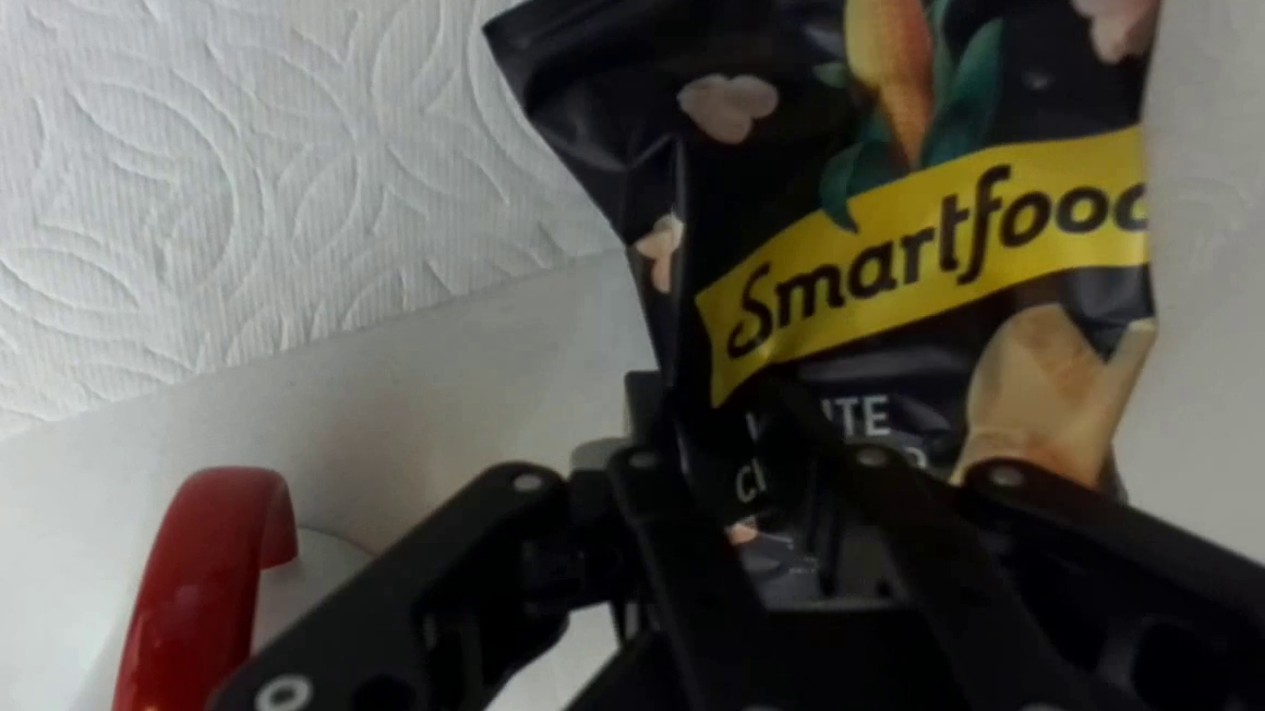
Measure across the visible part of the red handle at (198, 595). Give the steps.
True span ≈ 1.7 cm
Edges: (142, 577), (257, 615)
Span in pixels = sqrt((257 - 142)^2 + (615 - 577)^2) = 121 px
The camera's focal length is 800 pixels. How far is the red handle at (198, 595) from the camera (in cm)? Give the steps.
Distance from the camera = focal length * true span / span in pixels = 800 * 1.7 / 121 = 11.2 cm
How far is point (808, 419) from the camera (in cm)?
14.5
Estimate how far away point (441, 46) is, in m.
0.161
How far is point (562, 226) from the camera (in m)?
0.181
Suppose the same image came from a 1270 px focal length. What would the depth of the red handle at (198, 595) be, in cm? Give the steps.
Distance from the camera = focal length * true span / span in pixels = 1270 * 1.7 / 121 = 17.8 cm
